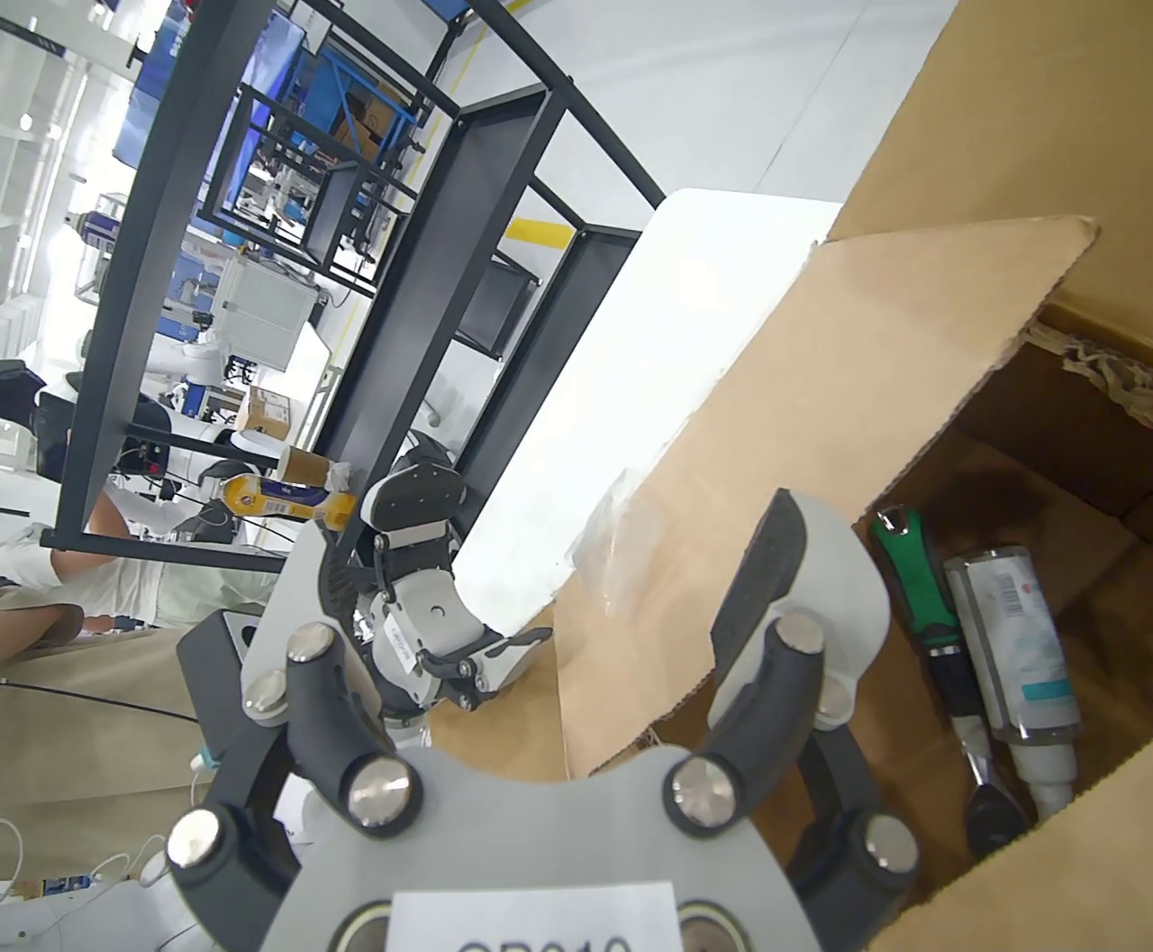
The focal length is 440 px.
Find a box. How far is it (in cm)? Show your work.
Location: (266, 411)
Edges: (241, 406), (290, 418)
Size in the image = sqrt((290 - 241)^2 + (418 - 406)^2) = 50 px
Physical size: about 17.4 cm
Depth = focal length * physical size / size in the image = 440 * 17.4 / 50 = 153.1 cm
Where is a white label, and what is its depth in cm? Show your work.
Location: (598, 917)
Edges: (391, 917), (676, 917)
Size in the image = 676 - 391 = 285 px
Physical size: about 3.5 cm
Depth = focal length * physical size / size in the image = 440 * 3.5 / 285 = 5.4 cm
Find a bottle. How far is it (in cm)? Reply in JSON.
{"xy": [1006, 623], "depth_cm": 20.1}
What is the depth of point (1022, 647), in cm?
19.5
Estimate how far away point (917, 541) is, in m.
0.242
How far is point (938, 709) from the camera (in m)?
0.238
